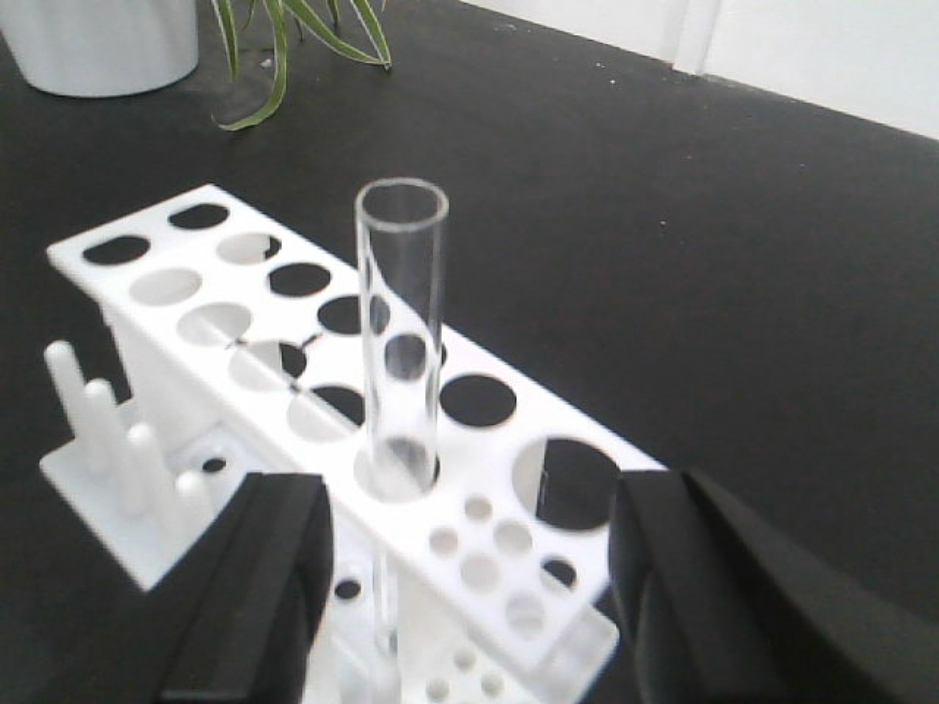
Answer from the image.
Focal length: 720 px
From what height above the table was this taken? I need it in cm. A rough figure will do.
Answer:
26
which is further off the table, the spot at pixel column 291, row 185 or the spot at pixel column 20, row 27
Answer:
spot at pixel column 20, row 27
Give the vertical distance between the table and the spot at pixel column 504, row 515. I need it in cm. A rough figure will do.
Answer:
9
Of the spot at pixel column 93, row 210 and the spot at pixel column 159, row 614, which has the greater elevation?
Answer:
spot at pixel column 159, row 614
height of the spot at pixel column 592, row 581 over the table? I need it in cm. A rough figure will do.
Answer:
9
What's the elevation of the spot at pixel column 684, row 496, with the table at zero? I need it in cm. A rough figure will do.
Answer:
17
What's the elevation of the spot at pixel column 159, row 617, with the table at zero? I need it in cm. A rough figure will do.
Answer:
18
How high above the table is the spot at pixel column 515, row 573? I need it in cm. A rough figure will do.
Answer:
9
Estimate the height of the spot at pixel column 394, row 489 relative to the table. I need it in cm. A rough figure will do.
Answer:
10
